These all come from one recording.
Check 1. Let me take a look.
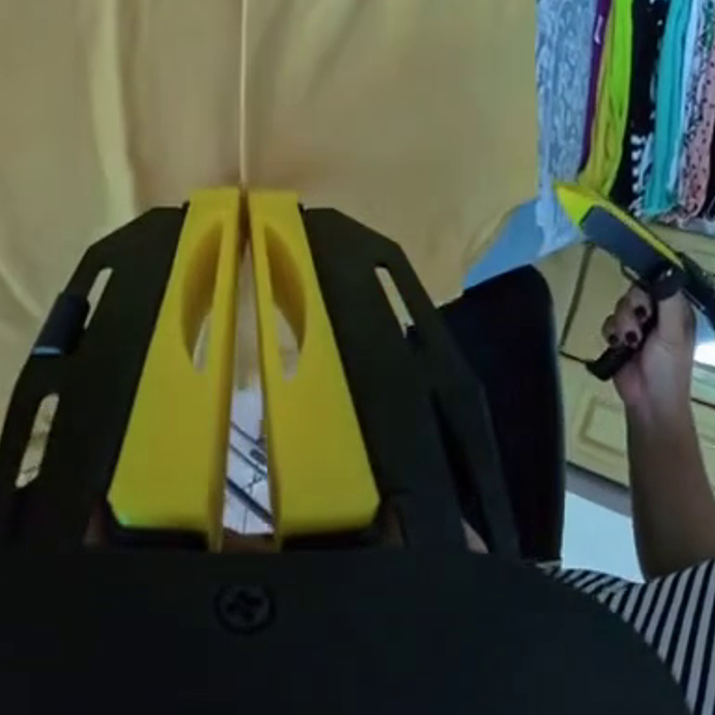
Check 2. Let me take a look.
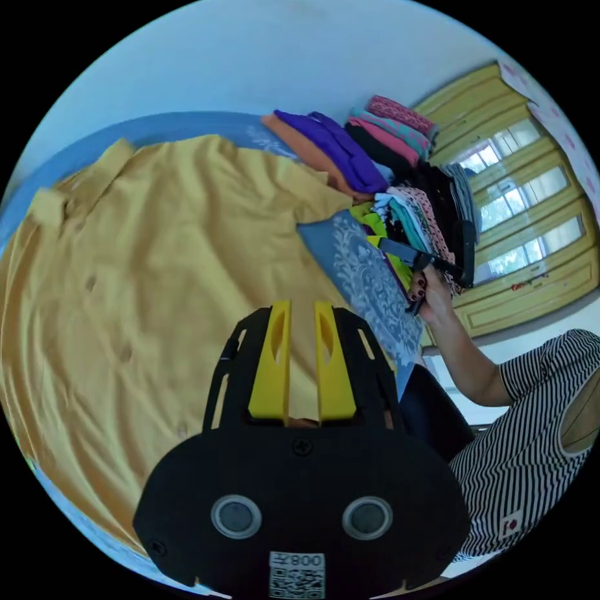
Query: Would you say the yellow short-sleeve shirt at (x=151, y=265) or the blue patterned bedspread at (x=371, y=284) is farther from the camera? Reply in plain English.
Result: Probably the blue patterned bedspread.
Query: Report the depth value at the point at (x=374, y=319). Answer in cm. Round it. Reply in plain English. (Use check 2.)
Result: Approximately 46 cm.
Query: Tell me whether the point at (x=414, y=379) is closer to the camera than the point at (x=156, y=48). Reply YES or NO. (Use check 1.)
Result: YES
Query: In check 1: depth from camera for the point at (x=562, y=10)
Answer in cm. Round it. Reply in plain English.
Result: I'd say 53 cm.
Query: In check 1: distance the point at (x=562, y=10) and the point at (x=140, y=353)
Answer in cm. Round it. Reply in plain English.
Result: Around 67 cm.
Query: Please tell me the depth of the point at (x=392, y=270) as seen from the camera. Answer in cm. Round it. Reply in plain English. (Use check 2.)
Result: 60 cm from the camera.
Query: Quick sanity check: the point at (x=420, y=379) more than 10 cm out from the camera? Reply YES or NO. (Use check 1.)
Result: NO
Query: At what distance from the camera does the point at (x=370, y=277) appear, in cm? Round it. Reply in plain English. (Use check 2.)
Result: Around 51 cm.
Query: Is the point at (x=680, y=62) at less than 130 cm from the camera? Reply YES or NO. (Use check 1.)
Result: YES
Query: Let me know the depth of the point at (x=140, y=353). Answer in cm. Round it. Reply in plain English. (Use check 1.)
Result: Roughly 8 cm.
